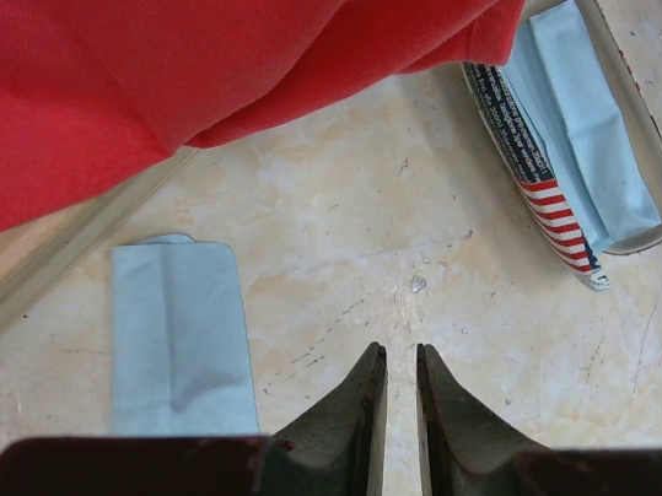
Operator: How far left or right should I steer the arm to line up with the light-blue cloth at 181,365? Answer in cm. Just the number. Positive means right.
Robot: -10.2
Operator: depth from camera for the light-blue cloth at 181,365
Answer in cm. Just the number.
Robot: 21.9
